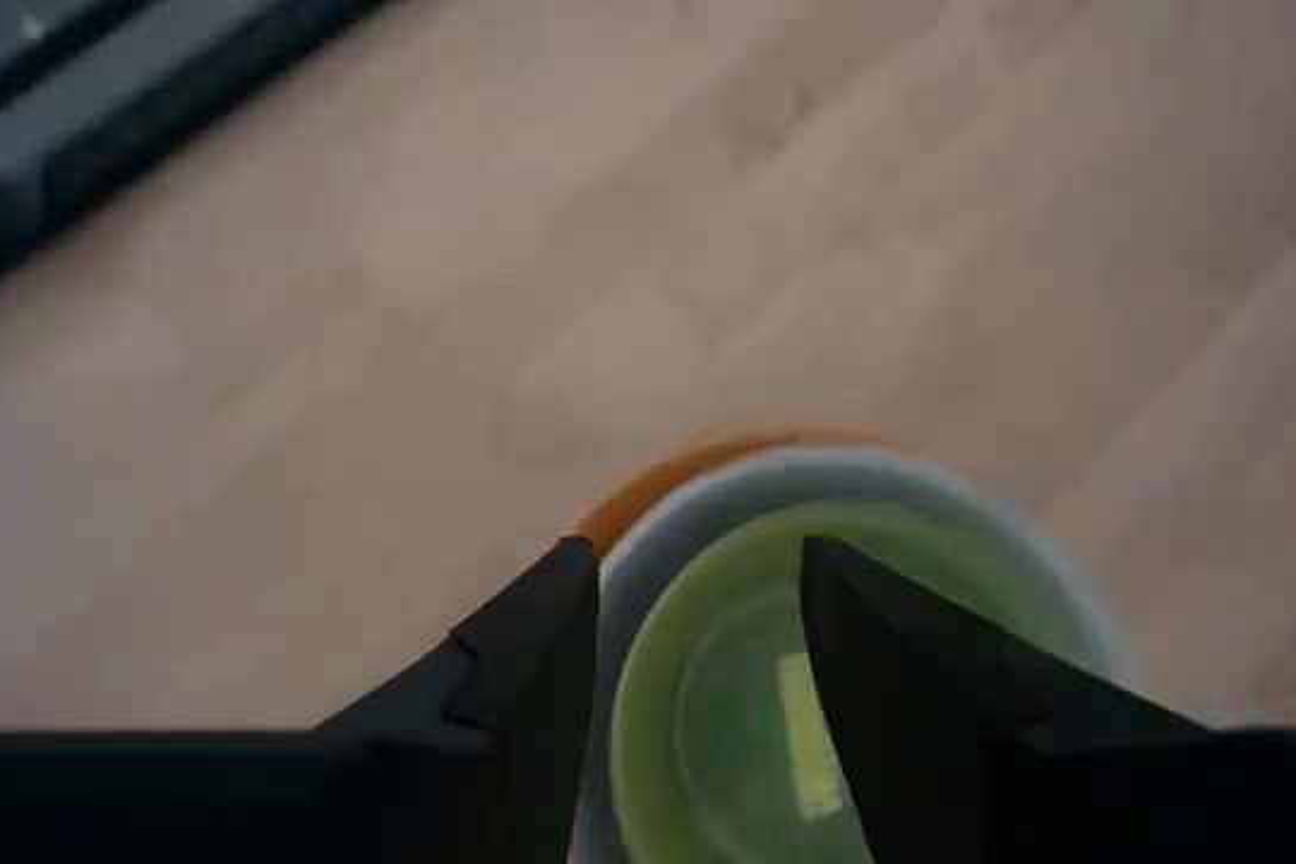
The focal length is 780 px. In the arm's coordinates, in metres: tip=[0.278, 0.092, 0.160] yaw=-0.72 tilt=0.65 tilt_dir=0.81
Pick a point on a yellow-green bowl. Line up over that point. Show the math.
Yellow-green bowl: at (740, 697)
Where the gripper would land: (665, 627)
Offset right in the image ≈ 0.023 m
Offset up in the image ≈ -0.019 m
Image right, in the arm's axes = (cos(yaw), sin(yaw)) = (cos(-0.72), sin(-0.72)) = (0.752, -0.659)
Image up, in the arm's axes = (-sin(yaw), cos(yaw)) = (0.659, 0.752)
Move = offset right × image right + offset up × image up = 0.023 × (0.752, -0.659) + (-0.019) × (0.659, 0.752) = (0.005, -0.029) m
New position = tip + move = (0.278, 0.092) + (0.005, -0.029) = (0.283, 0.063) m
Length of the move = √(0.005² + (-0.029)²) = 0.029 m
Already lined up (within 0.02 m)? 0.029 ≥ 0.02, so no
